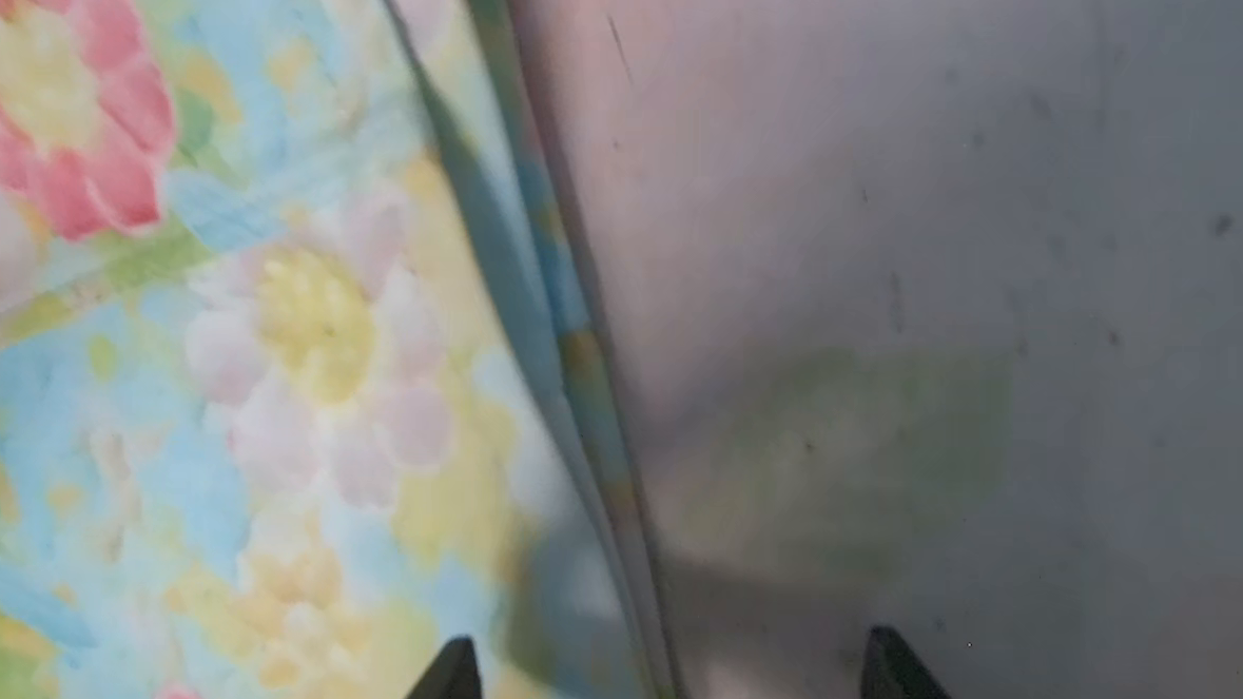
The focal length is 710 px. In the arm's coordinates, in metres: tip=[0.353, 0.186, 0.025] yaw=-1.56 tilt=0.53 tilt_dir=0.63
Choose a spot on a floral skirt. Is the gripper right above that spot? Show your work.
Floral skirt: at (45, 217)
Where the gripper would land: (674, 631)
Gap right in the image ≈ -0.103 m
Gap up in the image ≈ 0.057 m
Image right, in the arm's axes = (cos(yaw), sin(yaw)) = (cos(-1.56), sin(-1.56)) = (0.011, -1.000)
Image up, in the arm's axes = (-sin(yaw), cos(yaw)) = (1.000, 0.011)
Move = gap right × image right + gap up × image up = -0.103 × (0.011, -1.000) + 0.057 × (1.000, 0.011) = (0.056, 0.104) m
New position = tip + move = (0.353, 0.186) + (0.056, 0.104) = (0.409, 0.290) m
Length of the move = √(0.056² + 0.104²) = 0.118 m
Lined up (within 0.02 m)? 0.118 ≥ 0.02, so no
